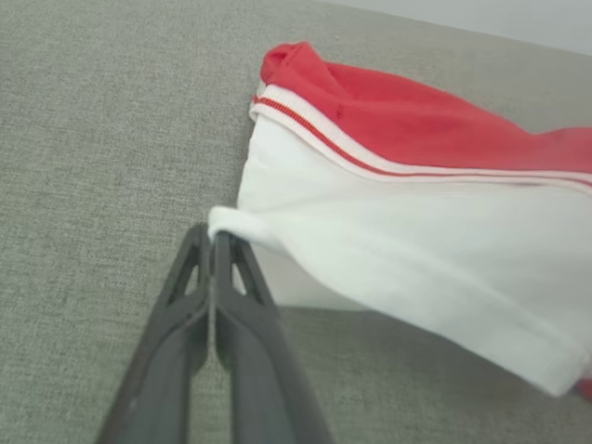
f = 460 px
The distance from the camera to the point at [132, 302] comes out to 5.8 inches.
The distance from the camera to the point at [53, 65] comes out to 8.5 inches.
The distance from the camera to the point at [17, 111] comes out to 7.4 inches.
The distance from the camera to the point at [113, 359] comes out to 5.3 inches.
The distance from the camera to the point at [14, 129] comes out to 7.1 inches.
